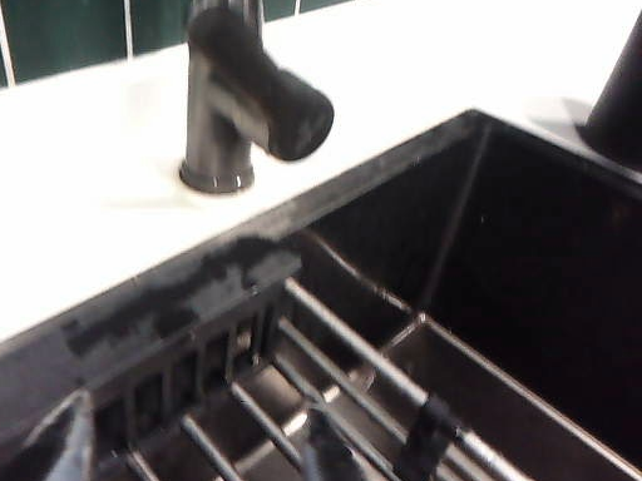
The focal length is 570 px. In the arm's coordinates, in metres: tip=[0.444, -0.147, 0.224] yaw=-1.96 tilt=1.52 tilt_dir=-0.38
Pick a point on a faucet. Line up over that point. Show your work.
Faucet: pixel (245, 102)
Going straight down, the gripper lands: below the image
Gap right in the image ≈ 0.003 m
Gap up in the image ≈ 0.189 m
Image right, in the arm's axes = (cos(yaw), sin(yaw)) = (cos(-1.96), sin(-1.96)) = (-0.379, -0.925)
Image up, in the arm's axes = (-sin(yaw), cos(yaw)) = (0.925, -0.379)
Move = gap right · image right + gap up · image up = 0.003 · (-0.379, -0.925) + 0.189 · (0.925, -0.379) = (0.174, -0.074) m
New position = tip + move = (0.444, -0.147) + (0.174, -0.074) = (0.618, -0.221) m
Length of the move = √(0.174² + (-0.074)²) = 0.189 m
Lined up to begin with (within 0.02 m)? 0.189 ≥ 0.02, so no
